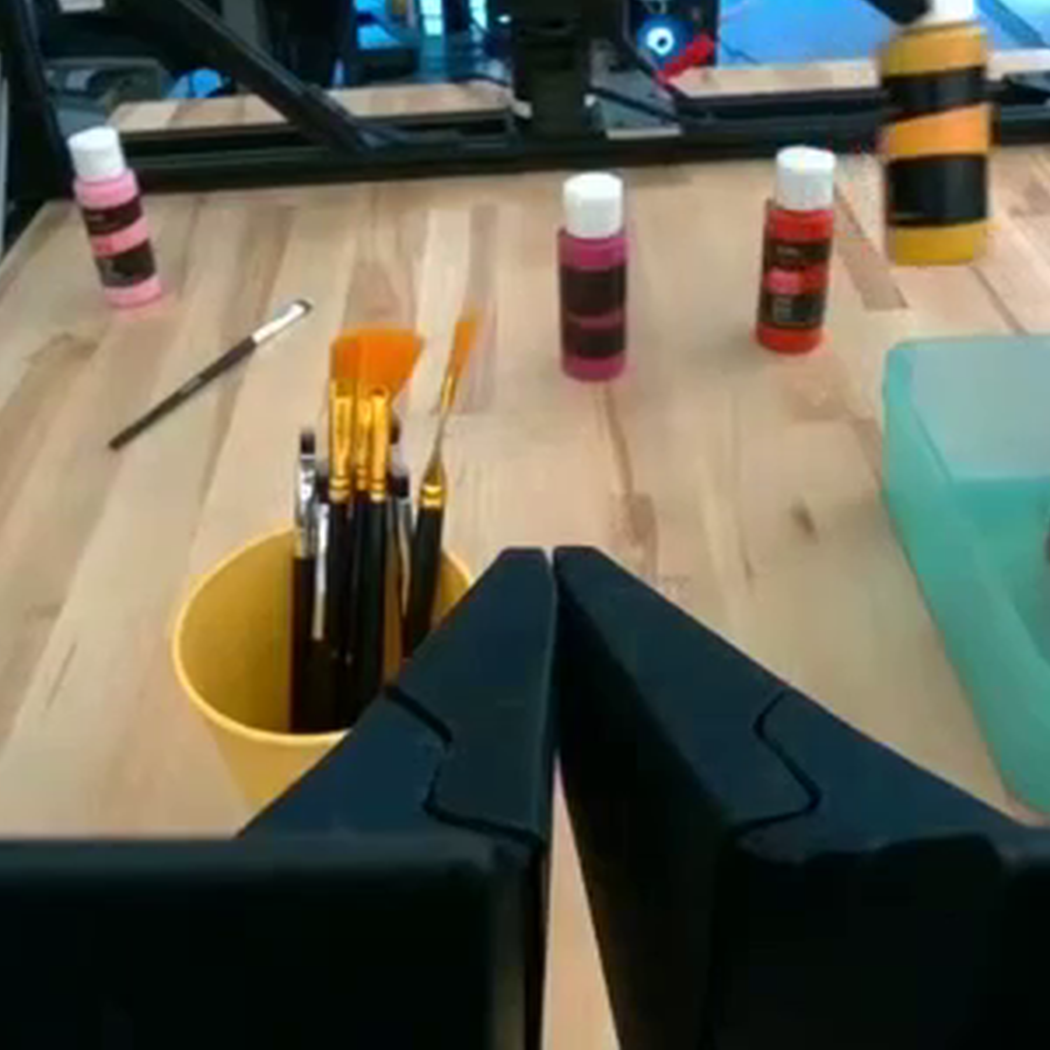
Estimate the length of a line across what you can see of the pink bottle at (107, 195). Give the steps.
True span ≈ 9.9 cm
Opposite edges: (88, 132), (140, 303)
Span in pixels = √((140 - 88)² + (303 - 132)²) = 179 px
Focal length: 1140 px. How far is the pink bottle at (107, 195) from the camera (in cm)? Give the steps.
Depth = focal length · true span / span in pixels = 1140 · 9.9 / 179 = 63.1 cm
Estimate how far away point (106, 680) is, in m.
0.425
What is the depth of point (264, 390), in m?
0.580
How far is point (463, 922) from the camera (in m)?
0.033
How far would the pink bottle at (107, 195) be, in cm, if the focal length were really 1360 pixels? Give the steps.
Depth = focal length · true span / span in pixels = 1360 · 9.9 / 179 = 75.2 cm
